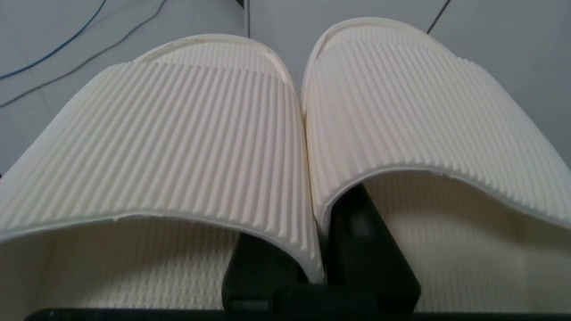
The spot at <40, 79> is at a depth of 86.3 cm.
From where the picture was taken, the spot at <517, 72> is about 20.6 cm away.
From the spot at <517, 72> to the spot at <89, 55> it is 106.0 cm.
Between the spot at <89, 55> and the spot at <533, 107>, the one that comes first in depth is the spot at <533, 107>.
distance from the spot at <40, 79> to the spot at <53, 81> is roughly 4.3 cm
